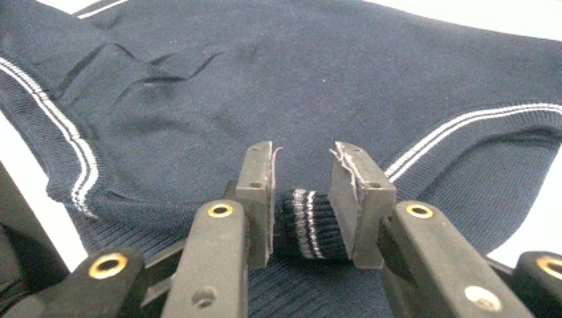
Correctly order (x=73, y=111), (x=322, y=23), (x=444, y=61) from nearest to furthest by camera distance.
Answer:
(x=73, y=111) → (x=444, y=61) → (x=322, y=23)

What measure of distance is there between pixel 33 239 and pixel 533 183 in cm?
27.8

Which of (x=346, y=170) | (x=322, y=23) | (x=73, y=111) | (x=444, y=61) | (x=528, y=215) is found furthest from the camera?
(x=322, y=23)

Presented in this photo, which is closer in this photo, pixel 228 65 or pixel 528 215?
pixel 528 215

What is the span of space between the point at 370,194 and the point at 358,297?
5.0 centimetres

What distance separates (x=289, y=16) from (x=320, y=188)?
23.8cm

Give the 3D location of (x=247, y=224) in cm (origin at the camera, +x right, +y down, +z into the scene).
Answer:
(-0.8, 1.6, 7.1)

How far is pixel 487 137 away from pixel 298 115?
0.121m

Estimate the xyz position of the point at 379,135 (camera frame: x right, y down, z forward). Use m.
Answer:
(0.064, -0.015, 0.186)

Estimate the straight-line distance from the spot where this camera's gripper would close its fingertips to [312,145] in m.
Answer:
0.074

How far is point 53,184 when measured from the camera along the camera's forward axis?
15.5 centimetres

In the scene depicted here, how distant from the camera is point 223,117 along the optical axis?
202 millimetres

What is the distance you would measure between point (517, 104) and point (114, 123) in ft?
0.892

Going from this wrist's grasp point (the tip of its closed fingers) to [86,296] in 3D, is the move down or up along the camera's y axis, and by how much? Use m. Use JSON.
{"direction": "down", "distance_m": 0.018}

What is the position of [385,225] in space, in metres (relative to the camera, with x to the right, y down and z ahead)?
(0.027, 0.017, 0.075)

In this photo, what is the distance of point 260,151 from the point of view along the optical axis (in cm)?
10.3

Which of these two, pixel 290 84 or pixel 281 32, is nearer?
pixel 290 84

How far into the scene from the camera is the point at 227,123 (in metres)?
0.197

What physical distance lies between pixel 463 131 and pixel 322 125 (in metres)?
0.089

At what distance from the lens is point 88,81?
8.48 inches

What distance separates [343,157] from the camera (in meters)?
0.097

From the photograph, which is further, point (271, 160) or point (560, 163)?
point (560, 163)

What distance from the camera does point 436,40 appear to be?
0.888 feet

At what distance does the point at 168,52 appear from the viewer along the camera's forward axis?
25.8 cm

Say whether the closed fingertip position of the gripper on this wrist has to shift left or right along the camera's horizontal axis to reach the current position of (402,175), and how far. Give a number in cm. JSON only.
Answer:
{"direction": "right", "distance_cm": 5.9}

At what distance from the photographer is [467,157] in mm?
175

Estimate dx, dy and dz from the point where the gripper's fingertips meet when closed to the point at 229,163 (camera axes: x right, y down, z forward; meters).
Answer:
(-0.039, -0.004, 0.061)
